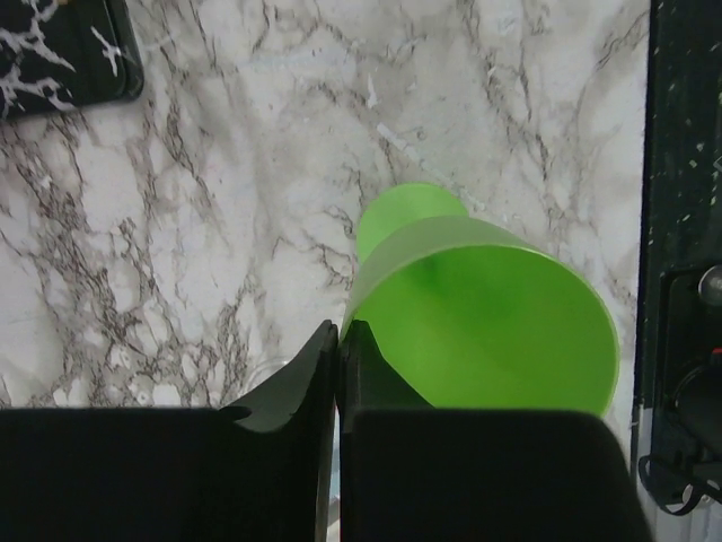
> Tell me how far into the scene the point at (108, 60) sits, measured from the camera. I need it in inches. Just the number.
10.1
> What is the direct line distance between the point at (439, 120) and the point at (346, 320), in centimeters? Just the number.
20.0
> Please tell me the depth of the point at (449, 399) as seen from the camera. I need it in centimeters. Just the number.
17.6
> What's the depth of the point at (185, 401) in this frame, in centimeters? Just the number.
33.8
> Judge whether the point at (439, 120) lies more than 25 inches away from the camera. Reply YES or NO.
NO
